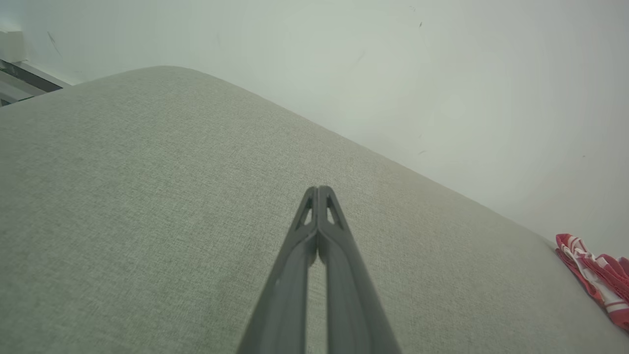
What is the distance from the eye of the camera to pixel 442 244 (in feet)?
1.00

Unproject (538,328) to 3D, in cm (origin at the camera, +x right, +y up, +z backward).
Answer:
(26.8, -17.1, -26.8)

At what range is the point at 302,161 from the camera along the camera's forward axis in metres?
0.32

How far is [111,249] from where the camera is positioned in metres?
0.15

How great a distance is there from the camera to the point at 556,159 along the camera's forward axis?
24.09 inches

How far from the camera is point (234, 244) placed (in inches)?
7.65

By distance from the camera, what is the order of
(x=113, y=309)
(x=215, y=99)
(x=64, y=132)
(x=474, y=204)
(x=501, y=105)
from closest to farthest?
(x=113, y=309) < (x=64, y=132) < (x=215, y=99) < (x=474, y=204) < (x=501, y=105)

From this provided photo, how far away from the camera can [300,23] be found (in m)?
0.52

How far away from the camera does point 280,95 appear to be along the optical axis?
0.61 metres

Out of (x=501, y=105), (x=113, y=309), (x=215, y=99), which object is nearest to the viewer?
(x=113, y=309)

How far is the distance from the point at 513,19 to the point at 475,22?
7.8cm

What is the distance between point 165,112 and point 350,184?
25.0 cm

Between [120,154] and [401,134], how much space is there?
592mm

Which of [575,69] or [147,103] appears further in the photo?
[575,69]

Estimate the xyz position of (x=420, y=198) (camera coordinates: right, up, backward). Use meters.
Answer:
(0.167, -0.019, -0.378)

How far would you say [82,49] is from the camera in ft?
1.96

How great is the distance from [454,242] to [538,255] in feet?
0.84

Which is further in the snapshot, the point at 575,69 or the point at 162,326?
the point at 575,69

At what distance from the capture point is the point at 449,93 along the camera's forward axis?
0.56 metres

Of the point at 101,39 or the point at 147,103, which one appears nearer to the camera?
the point at 147,103

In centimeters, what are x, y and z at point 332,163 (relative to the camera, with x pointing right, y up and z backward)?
(2.5, 3.4, -34.4)

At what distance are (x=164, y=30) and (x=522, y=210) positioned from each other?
110.7cm

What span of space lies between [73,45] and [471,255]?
1.02m
